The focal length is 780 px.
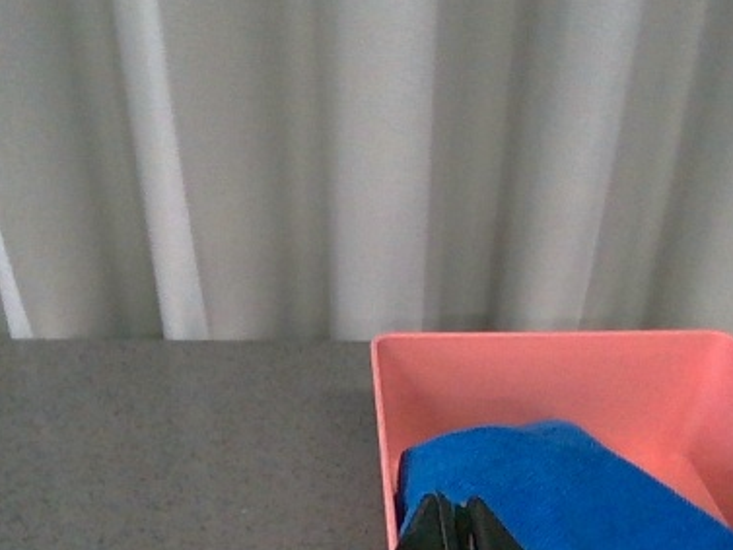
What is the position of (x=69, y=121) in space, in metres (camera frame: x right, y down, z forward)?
(-0.237, -0.121, 0.628)

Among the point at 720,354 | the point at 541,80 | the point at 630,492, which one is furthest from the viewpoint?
the point at 541,80

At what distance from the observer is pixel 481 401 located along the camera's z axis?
535mm

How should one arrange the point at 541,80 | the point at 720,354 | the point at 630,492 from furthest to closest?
the point at 541,80, the point at 720,354, the point at 630,492

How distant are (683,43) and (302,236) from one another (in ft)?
1.11

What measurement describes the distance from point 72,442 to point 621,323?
487 mm

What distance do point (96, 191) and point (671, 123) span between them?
0.48 m

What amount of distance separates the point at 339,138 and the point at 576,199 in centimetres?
19.7

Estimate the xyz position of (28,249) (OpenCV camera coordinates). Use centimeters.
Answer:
(-28.4, -2.1, 65.2)

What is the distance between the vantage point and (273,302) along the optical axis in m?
0.70

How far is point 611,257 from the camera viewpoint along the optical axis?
67.3 cm

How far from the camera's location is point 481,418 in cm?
54.2

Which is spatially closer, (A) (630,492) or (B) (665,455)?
(A) (630,492)

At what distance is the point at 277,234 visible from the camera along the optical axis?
67.4 cm

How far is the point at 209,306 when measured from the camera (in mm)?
672

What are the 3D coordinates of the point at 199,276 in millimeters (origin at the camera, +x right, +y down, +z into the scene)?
(-141, 3, 656)

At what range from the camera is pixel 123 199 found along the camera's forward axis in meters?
0.67

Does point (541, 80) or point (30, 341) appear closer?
point (541, 80)

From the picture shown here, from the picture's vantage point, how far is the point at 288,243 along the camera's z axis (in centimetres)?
68.4

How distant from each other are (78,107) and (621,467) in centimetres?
49.2

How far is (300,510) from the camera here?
1.629 ft

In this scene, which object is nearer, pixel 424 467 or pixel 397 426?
pixel 424 467

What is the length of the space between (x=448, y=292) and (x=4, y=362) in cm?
38.9
